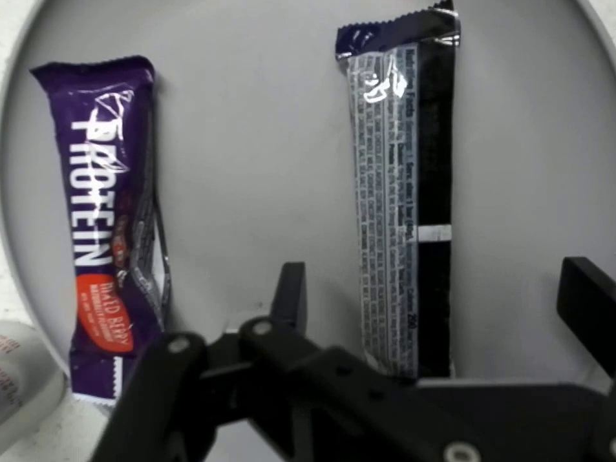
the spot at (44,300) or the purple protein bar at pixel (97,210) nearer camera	purple protein bar at pixel (97,210)
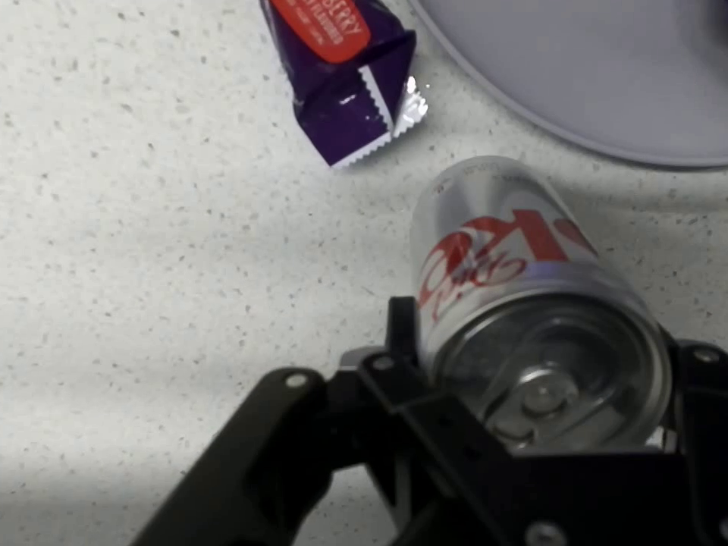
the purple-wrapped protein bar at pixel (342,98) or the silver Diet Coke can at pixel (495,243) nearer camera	silver Diet Coke can
